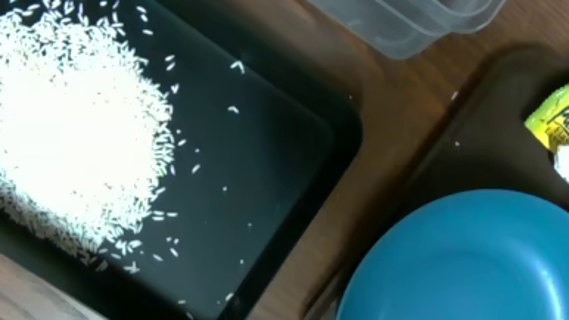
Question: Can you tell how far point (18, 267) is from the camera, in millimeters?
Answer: 304 mm

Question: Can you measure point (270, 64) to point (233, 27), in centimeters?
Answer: 3.4 cm

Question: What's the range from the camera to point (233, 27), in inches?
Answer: 12.9 in

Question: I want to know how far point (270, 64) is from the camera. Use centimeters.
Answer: 32.9 cm

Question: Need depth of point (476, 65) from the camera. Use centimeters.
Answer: 35.2 cm

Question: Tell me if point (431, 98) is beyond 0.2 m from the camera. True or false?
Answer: true

